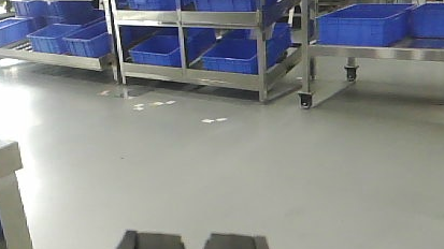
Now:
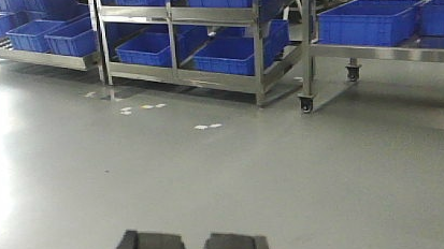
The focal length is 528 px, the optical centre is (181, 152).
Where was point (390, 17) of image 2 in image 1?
[382, 20]
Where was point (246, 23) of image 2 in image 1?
[251, 25]
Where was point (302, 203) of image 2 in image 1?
[297, 185]
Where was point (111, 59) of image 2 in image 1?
[124, 60]
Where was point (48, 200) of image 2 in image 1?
[69, 182]
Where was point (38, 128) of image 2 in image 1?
[57, 122]
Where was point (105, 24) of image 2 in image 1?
[120, 27]
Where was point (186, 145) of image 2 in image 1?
[194, 137]
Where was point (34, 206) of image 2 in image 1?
[56, 188]
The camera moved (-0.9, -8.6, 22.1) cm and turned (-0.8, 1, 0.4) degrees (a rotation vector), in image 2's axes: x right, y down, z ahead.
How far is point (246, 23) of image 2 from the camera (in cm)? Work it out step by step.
Match in image 1: (251, 25)
Lens distortion: small
With the camera's turn undone = (251, 25) rotated by (0.8, -1, -0.4) degrees = (241, 17)
Shift in y = 17 - 23 = -6 px, too small to triangulate
Depth by eye ~ 283.9 cm
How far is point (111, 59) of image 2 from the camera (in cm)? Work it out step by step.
Match in image 1: (124, 60)
Lens distortion: small
With the camera's turn undone = (124, 60) rotated by (0.8, -1, -0.4) degrees = (114, 53)
Shift in y = 53 - 59 = -6 px, too small to triangulate
Depth by eye ~ 362.0 cm
